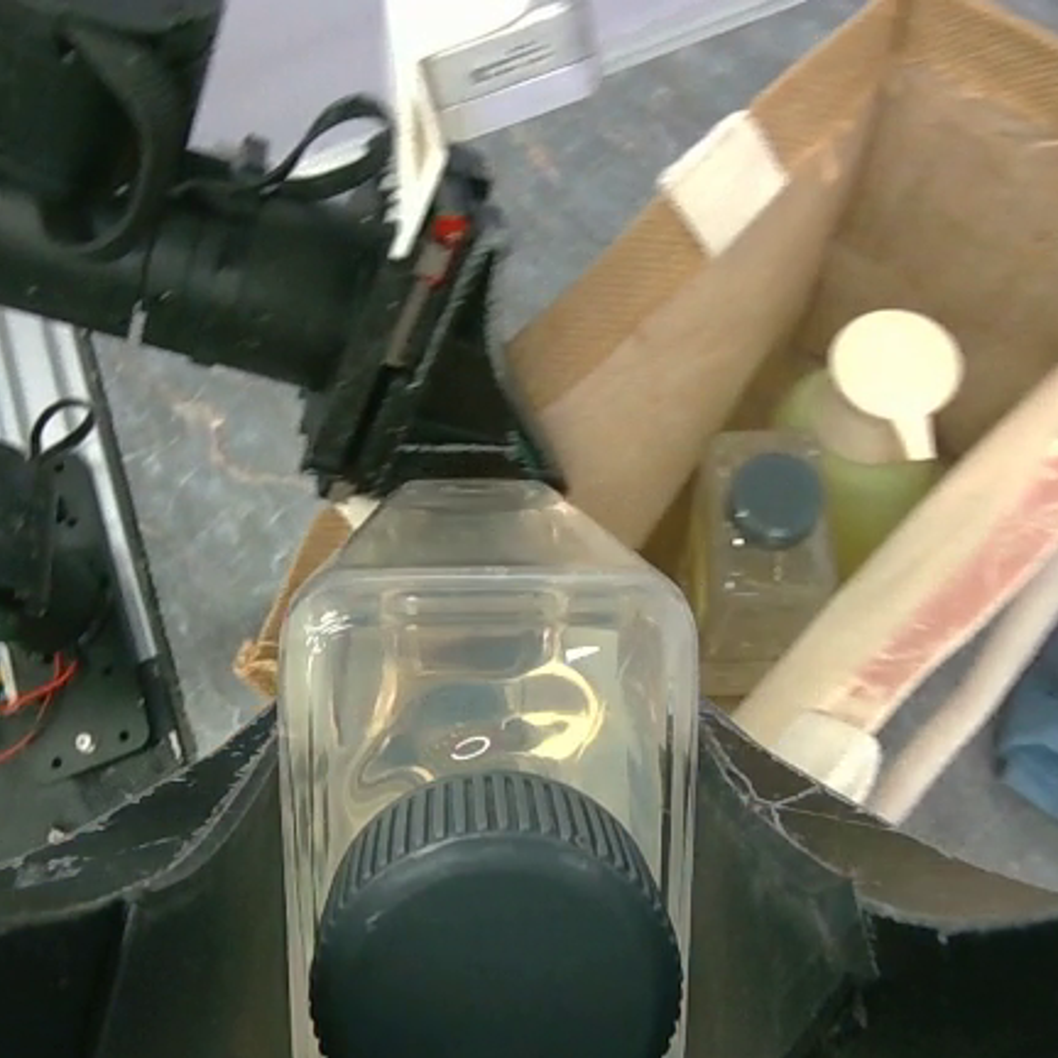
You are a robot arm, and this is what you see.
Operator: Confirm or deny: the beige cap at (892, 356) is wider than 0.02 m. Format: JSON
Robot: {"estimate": true}
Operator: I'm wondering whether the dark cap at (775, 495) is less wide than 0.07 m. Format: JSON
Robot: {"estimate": true}
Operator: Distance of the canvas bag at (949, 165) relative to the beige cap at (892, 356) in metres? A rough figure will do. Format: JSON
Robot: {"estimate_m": 0.08}
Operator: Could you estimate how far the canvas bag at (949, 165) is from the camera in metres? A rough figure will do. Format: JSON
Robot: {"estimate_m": 0.37}
